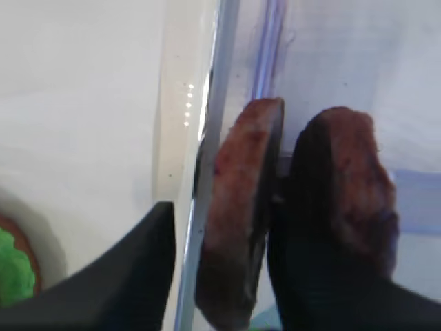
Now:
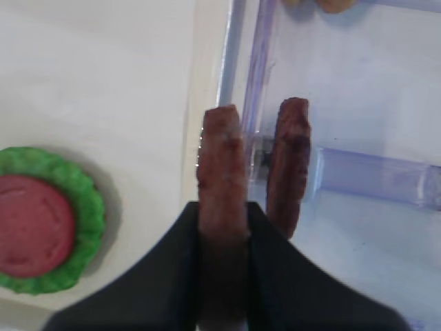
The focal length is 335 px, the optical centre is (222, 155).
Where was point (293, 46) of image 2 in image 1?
[325, 8]
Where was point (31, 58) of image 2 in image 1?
out of view
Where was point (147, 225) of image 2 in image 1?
hidden
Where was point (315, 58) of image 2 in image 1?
[358, 27]
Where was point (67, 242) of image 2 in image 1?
out of view
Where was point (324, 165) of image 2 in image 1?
hidden
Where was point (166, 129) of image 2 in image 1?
[126, 146]
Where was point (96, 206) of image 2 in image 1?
[23, 273]
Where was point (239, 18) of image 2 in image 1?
out of view
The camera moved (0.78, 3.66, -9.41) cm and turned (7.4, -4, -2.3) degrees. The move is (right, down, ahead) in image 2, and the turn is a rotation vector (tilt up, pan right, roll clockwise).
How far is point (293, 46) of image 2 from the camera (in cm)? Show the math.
In image 1: (325, 8)
Lens distortion: small
With the camera's turn undone = (325, 8) rotated by (-7.4, 4, 2.3) degrees = (351, 59)
Shift in x = 351 - 293 = 58 px
Pixels from centre = 351 - 222 = 129 px
Depth = (focal length * move right - pixels from centre * move ahead) / shift = (335 * 0.78 - 129 * (-9.41)) / 58 = (261.3 - (-1213.89)) / 58 = 1475.19 / 58 = 25.4 cm
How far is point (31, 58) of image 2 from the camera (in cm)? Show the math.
In image 1: out of view, so can't triangulate
Estimated depth ~ 27.2 cm
